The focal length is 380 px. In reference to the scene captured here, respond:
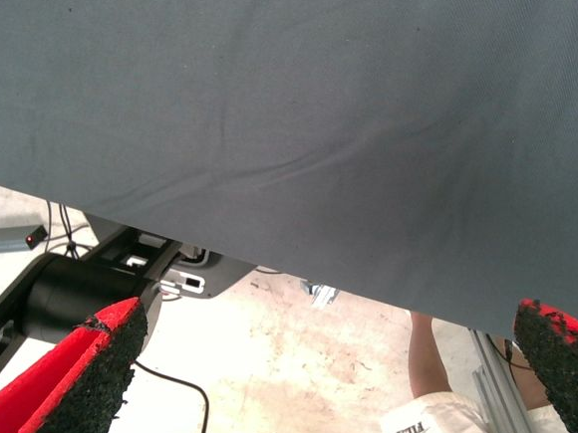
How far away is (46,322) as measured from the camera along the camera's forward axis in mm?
525

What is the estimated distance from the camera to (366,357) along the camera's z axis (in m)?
1.557

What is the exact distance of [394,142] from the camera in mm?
237

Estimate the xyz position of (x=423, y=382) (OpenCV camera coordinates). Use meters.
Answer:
(0.351, 0.435, 0.990)

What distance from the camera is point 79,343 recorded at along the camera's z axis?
0.078m

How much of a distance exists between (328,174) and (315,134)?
0.029 m

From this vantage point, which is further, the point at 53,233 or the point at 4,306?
the point at 53,233

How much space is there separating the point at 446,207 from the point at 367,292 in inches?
3.58

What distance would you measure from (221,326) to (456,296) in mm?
1372

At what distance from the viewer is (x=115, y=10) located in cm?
21.3

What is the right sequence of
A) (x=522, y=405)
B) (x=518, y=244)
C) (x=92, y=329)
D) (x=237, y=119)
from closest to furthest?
(x=92, y=329), (x=237, y=119), (x=518, y=244), (x=522, y=405)

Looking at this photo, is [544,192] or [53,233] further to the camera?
[53,233]

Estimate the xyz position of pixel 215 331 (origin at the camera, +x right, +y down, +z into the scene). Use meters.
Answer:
(-0.295, 0.468, 1.564)

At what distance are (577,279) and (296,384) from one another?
1.581 meters

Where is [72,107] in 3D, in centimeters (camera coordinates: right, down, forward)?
(-13.8, -7.0, 24.4)

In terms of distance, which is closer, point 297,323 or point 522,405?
point 522,405

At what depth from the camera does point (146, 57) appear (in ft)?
0.737

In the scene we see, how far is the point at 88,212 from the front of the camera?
0.937ft

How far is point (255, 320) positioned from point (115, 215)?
1288 mm

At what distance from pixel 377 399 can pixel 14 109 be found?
1.778 m

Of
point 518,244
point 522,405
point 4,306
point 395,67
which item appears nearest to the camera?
point 395,67

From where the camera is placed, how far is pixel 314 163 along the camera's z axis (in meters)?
0.250

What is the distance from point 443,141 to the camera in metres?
0.233
